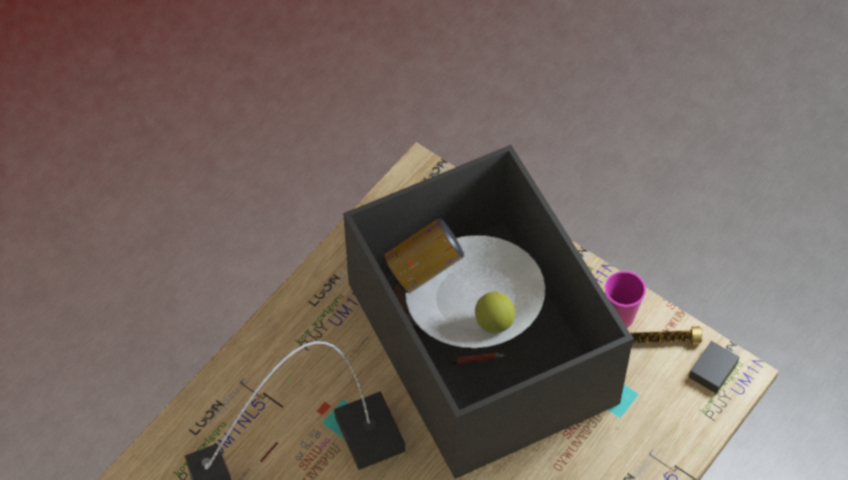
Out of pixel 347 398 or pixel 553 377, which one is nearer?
pixel 553 377

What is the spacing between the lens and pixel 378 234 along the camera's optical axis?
9.505 ft

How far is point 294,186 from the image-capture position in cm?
384.5

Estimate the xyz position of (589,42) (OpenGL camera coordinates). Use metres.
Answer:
(0.377, 0.450, -4.051)

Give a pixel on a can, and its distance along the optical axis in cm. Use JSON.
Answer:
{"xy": [423, 256], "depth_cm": 275.9}

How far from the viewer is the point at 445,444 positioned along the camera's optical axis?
109.14 inches

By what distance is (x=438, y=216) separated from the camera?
2940 mm

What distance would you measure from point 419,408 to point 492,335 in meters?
0.186

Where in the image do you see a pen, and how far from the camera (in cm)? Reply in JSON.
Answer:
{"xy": [476, 358], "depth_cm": 290.9}

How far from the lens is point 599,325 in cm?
279.1

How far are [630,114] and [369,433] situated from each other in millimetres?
1383

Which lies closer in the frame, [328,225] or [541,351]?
[541,351]

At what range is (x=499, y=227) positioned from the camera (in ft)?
10.021

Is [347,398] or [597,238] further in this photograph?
[597,238]

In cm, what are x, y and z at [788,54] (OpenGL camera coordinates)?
(82.7, 42.1, -403.1)

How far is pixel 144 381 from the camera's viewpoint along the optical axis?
359.5 centimetres

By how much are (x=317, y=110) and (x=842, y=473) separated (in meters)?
1.376

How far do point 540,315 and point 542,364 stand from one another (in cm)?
9.2

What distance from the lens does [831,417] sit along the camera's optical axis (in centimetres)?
354.8
